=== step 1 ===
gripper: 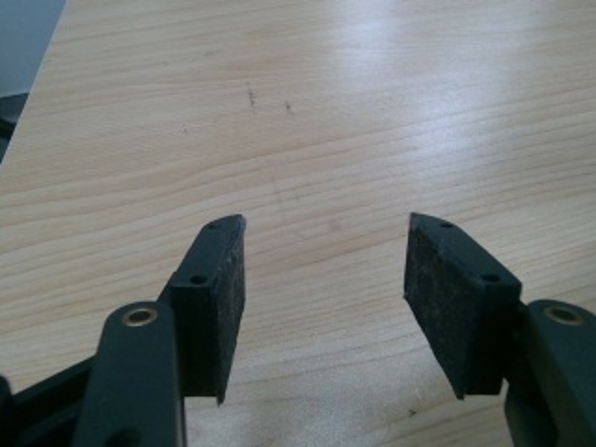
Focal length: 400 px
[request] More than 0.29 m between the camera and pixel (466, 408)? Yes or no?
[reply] No.
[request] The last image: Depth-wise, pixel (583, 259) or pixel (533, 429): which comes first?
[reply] pixel (533, 429)
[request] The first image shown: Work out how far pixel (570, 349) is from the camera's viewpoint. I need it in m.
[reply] 0.061
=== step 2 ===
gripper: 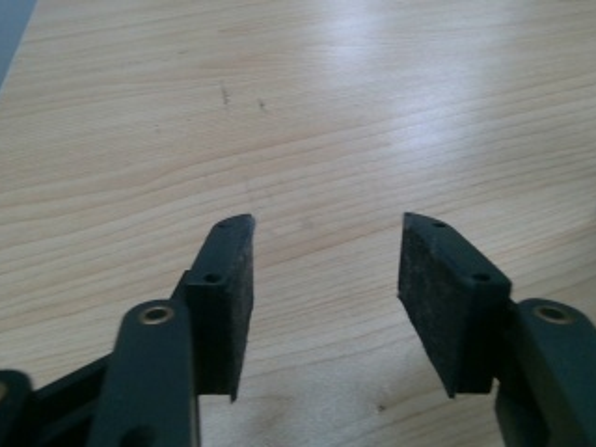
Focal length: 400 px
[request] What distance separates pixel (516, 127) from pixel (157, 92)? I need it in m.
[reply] 0.215
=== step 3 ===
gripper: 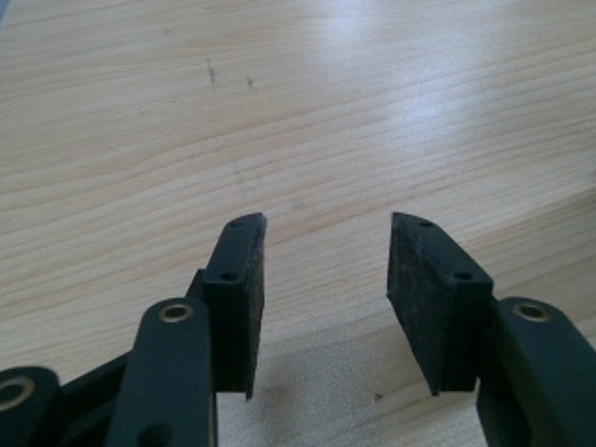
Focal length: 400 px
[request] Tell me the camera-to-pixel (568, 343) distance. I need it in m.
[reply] 0.062
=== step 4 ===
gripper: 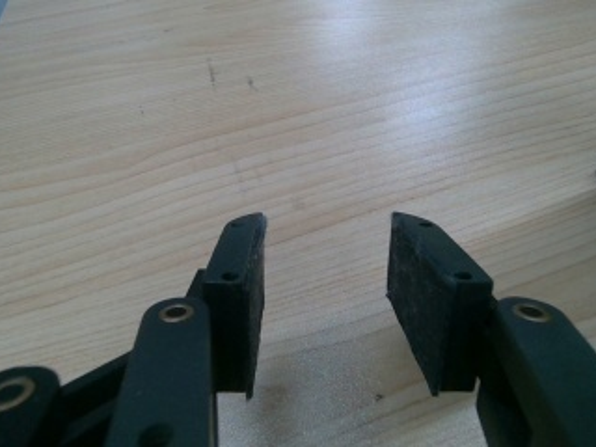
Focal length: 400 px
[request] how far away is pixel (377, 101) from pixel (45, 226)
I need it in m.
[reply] 0.170
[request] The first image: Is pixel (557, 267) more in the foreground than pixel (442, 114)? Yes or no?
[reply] Yes.
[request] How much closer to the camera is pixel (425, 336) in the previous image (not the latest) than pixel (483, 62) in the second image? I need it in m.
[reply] 0.182
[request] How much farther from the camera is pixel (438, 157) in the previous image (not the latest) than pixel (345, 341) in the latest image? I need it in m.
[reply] 0.052
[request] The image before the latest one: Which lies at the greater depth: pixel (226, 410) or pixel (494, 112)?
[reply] pixel (494, 112)
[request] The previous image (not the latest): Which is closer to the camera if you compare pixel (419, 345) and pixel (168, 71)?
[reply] pixel (419, 345)
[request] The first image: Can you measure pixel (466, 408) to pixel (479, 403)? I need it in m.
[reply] 0.005
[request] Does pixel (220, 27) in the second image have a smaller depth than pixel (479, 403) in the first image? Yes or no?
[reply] No.
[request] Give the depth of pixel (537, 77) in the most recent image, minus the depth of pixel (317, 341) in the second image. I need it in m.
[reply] 0.077
